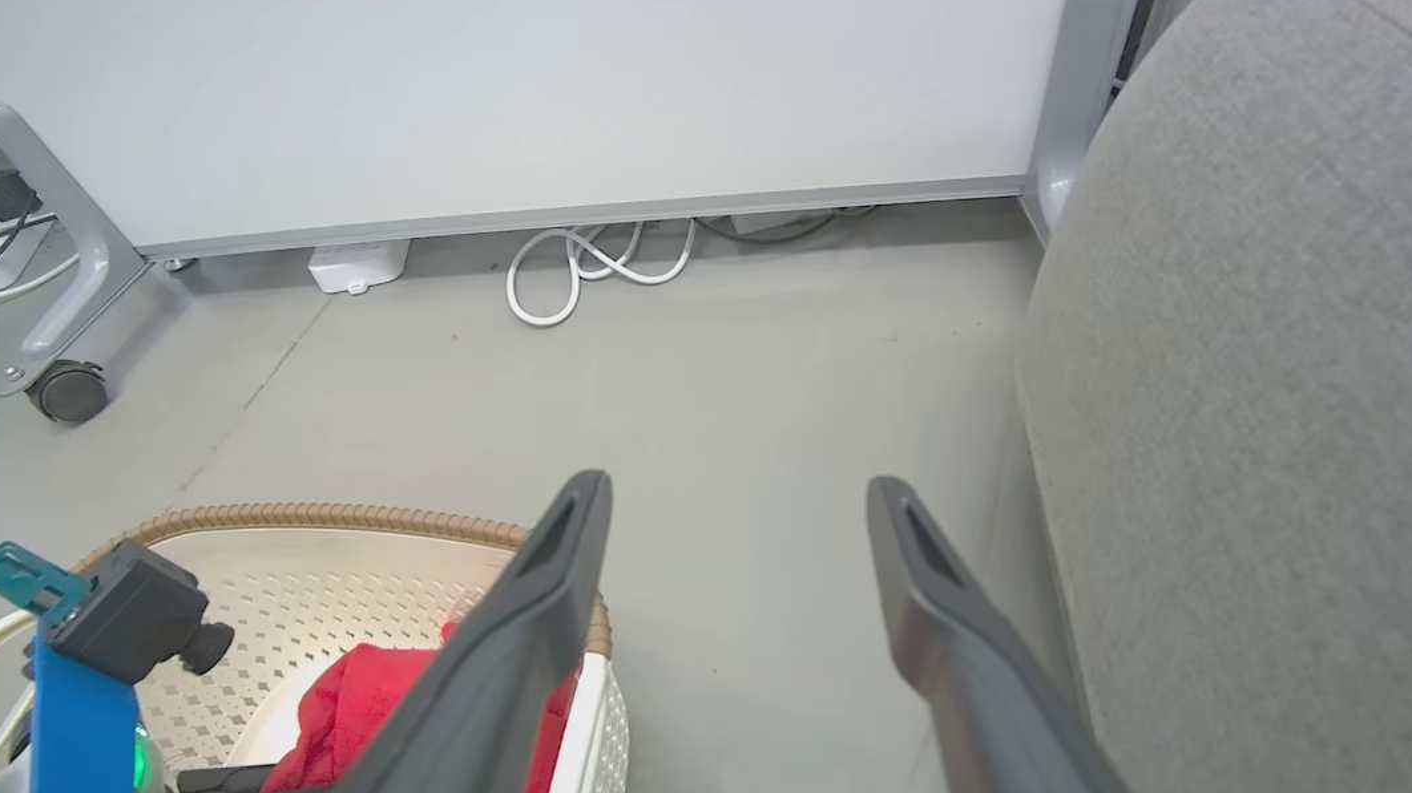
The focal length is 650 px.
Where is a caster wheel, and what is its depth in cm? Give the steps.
Position in the image: (64, 393)
Opposite edges: (45, 416), (97, 367)
Span in pixels = √((97 − 45)² + (416 − 367)²) = 71 px
True span ≈ 6.5 cm
Depth = focal length × true span ÷ span in pixels = 650 × 6.5 ÷ 71 = 59.5 cm
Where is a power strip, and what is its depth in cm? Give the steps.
Position in the image: (358, 267)
Opposite edges: (310, 272), (404, 265)
Span in pixels = √((404 − 310)² + (272 − 265)²) = 94 px
True span ≈ 9.8 cm
Depth = focal length × true span ÷ span in pixels = 650 × 9.8 ÷ 94 = 67.8 cm
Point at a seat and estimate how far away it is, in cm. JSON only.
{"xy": [1334, 452], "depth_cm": 14.1}
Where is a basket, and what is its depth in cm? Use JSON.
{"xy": [337, 517], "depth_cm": 31.6}
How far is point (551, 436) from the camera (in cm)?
55.2
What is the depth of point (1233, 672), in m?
0.167
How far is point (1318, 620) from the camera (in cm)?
14.0
